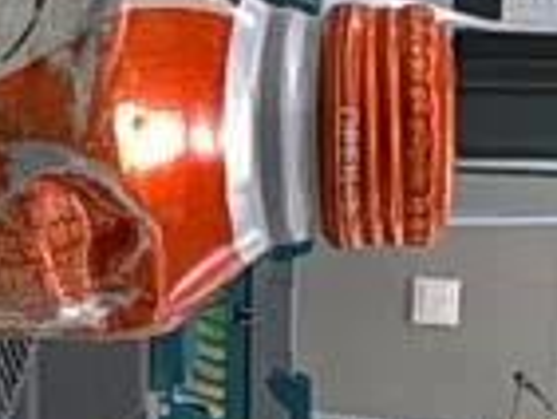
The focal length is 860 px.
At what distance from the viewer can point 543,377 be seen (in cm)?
229.3

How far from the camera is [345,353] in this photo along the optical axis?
237.9 centimetres

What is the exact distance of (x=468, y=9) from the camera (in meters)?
1.543

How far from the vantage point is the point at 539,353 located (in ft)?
7.498

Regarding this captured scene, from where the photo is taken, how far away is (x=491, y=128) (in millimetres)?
1557

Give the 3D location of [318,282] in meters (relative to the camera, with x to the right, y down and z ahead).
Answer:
(0.113, 0.194, 2.357)

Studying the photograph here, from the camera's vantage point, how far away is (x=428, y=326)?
2327mm

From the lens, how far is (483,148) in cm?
160.0

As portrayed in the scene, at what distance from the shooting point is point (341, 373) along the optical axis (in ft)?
7.839

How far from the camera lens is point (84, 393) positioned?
30.1 cm
